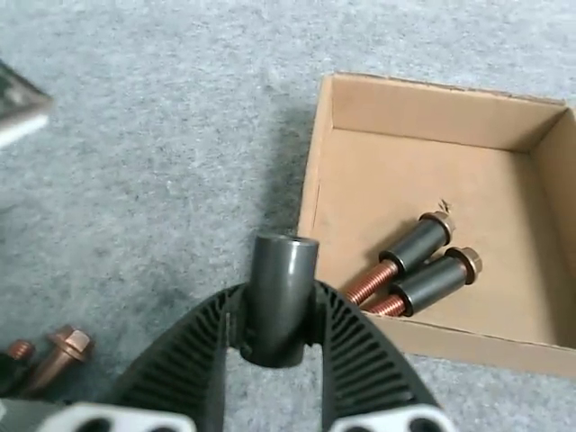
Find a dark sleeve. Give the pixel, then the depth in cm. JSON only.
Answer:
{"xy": [283, 261], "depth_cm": 10.3}

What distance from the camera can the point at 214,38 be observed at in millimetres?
330

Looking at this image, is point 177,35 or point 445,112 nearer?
point 445,112

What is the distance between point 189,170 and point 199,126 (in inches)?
1.58

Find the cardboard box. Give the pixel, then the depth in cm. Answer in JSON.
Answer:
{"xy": [432, 113], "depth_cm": 25.0}

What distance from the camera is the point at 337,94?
0.806 ft

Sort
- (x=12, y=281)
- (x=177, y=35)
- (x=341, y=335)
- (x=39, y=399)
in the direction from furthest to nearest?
(x=177, y=35) → (x=12, y=281) → (x=39, y=399) → (x=341, y=335)

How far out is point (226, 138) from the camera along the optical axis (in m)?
0.259

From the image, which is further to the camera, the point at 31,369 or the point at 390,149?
the point at 390,149

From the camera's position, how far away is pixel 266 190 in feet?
0.768

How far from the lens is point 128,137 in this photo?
0.253 m

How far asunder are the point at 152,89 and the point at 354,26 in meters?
0.185

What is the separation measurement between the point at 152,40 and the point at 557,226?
312 mm

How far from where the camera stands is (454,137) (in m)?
0.262

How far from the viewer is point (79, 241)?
0.671 ft

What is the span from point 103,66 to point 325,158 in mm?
181

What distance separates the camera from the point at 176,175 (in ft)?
0.774

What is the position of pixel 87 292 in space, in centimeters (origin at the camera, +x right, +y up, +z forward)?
(-9.7, -3.6, 18.8)

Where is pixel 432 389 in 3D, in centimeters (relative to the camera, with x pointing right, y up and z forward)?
(5.6, -7.3, 17.1)
